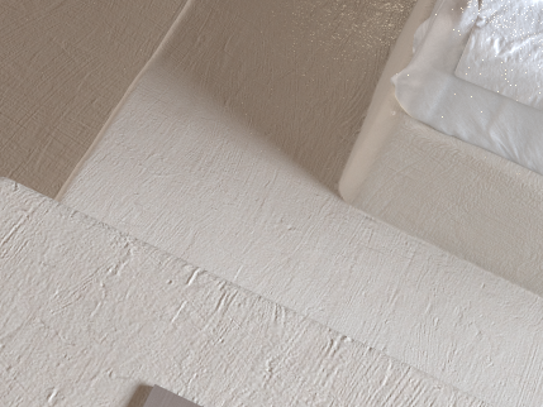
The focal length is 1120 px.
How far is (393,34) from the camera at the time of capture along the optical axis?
218 cm

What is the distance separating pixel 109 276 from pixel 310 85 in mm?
892

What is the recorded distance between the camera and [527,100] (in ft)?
5.29

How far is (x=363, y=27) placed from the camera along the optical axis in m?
2.18

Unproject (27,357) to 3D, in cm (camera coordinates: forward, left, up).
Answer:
(115, 26, -16)

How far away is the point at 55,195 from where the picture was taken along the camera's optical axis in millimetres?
2007

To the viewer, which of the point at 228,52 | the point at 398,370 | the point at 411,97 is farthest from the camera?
the point at 228,52

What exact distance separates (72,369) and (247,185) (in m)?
0.76

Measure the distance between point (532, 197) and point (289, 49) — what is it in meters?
0.57

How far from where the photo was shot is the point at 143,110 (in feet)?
6.27

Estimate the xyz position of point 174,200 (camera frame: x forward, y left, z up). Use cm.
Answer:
(181, 16, 1)

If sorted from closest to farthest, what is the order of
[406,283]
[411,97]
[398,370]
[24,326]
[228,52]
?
[24,326] → [398,370] → [411,97] → [406,283] → [228,52]

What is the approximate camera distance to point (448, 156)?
174 centimetres

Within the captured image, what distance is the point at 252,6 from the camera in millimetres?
2134

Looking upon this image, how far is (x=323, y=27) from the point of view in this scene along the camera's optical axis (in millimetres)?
2151

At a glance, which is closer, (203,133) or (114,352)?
(114,352)

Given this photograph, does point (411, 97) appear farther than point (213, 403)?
Yes

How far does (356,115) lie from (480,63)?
0.45m

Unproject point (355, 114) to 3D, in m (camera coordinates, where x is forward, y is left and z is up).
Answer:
(2.03, -0.15, 0.16)

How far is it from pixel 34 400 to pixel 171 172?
76cm

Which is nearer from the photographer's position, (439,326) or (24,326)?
(24,326)

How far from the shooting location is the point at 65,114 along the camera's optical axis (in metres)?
2.13

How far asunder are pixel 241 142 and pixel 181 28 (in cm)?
28
